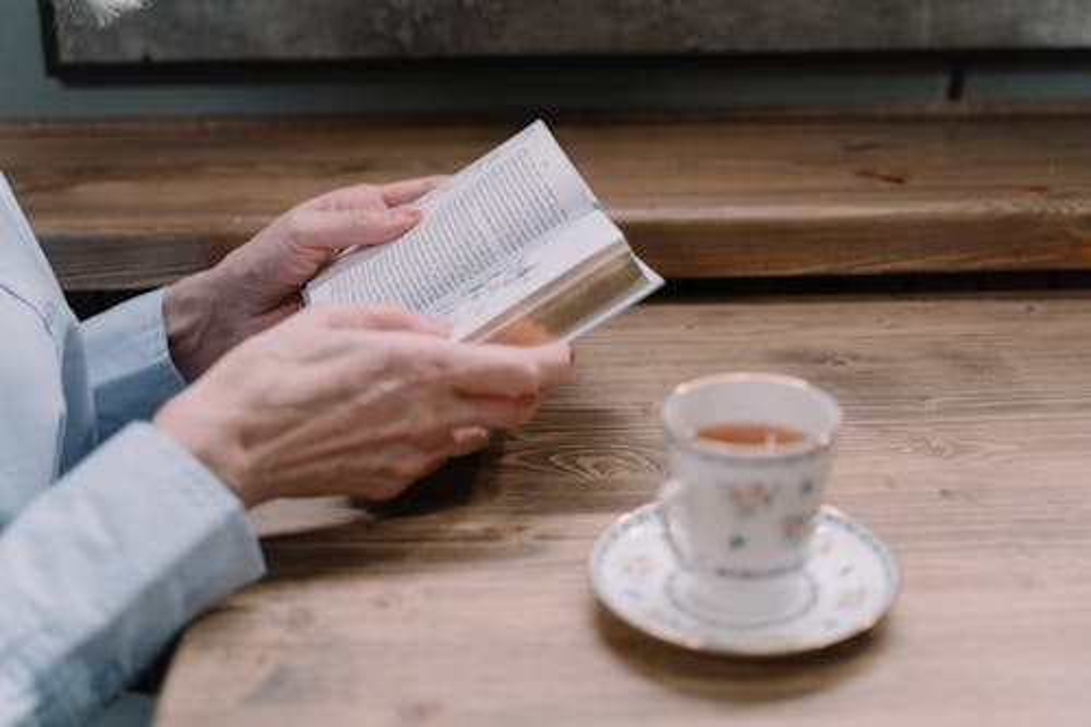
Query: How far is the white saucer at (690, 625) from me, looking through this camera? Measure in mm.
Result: approximately 913 mm
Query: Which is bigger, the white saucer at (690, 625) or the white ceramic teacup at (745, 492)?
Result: the white saucer
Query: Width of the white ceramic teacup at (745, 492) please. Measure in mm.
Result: approximately 65 mm
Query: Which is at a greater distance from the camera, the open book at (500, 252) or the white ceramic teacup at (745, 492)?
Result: the open book
